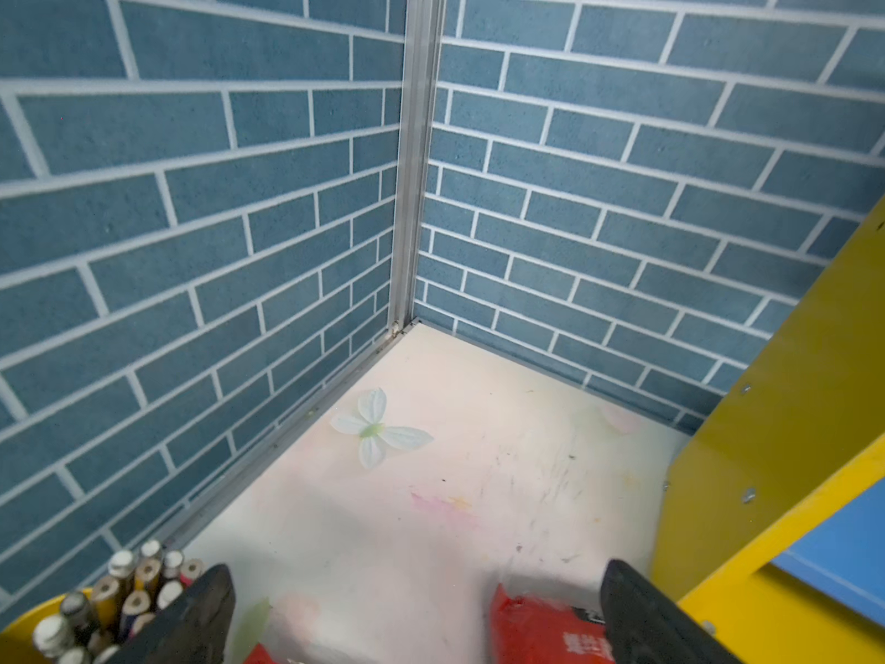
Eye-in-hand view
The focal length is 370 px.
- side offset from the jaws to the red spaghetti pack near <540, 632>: 8.4 cm right.
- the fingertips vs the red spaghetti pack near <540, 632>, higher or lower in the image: Higher.
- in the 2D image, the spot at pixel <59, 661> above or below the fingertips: Below.
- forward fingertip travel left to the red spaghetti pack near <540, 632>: 7.9 cm.
